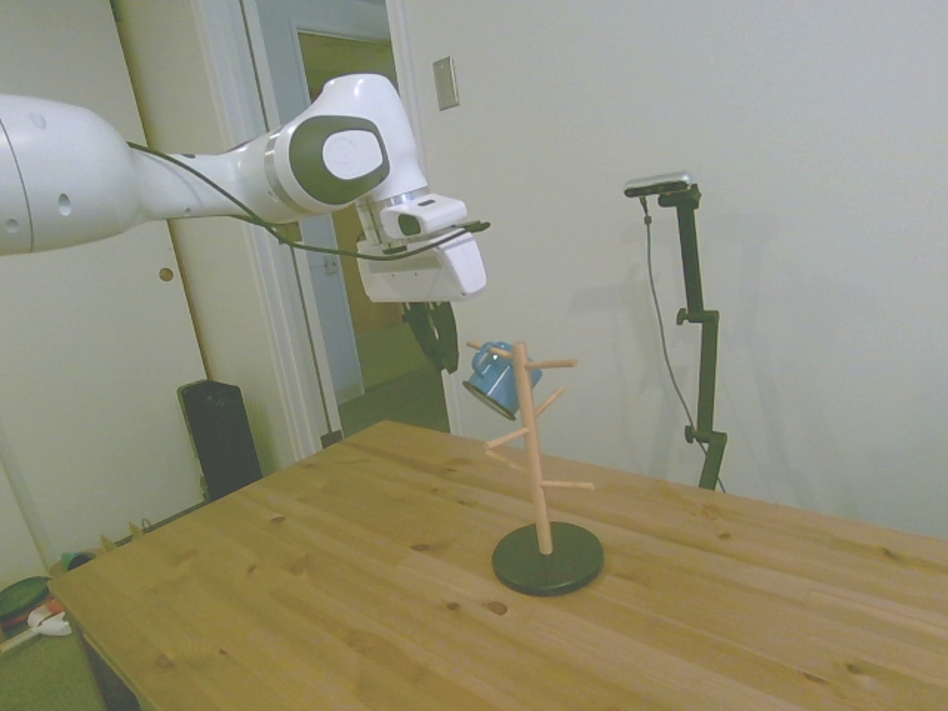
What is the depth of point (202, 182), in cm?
58.8
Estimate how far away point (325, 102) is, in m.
0.582
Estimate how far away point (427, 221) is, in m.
0.606
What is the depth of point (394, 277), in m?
0.709
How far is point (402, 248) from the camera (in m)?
0.663
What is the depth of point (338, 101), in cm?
58.6
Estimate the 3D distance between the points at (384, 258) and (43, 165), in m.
0.367
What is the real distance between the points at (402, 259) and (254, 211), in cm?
16.9
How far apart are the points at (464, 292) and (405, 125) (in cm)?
19.4
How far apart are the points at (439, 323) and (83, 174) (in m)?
0.381
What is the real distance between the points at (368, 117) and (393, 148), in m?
0.040
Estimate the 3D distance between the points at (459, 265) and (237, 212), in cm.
24.8
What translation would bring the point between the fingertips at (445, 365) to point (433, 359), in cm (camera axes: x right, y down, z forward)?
-1.5, -0.8, -0.4
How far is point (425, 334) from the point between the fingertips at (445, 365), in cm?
4.8
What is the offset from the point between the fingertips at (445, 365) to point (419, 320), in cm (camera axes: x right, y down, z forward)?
-3.0, -5.6, -2.0
